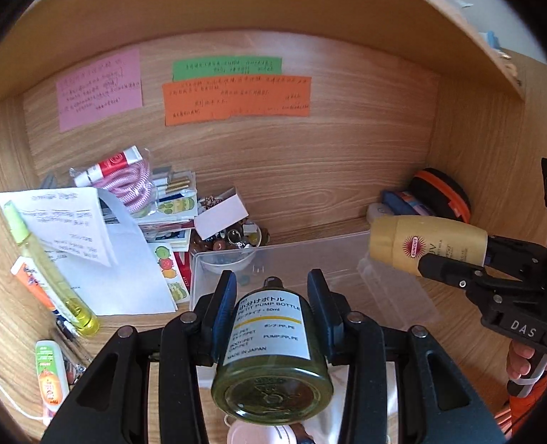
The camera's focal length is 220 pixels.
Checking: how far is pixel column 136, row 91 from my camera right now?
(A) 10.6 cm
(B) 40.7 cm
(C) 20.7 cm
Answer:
C
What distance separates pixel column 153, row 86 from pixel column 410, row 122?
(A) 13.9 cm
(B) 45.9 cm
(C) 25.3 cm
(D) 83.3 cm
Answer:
B
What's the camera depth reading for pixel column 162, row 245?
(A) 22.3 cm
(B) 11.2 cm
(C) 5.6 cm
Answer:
A
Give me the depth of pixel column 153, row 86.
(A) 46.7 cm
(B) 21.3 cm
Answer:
B
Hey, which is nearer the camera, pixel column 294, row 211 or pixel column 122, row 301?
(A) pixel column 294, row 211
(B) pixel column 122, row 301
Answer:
B
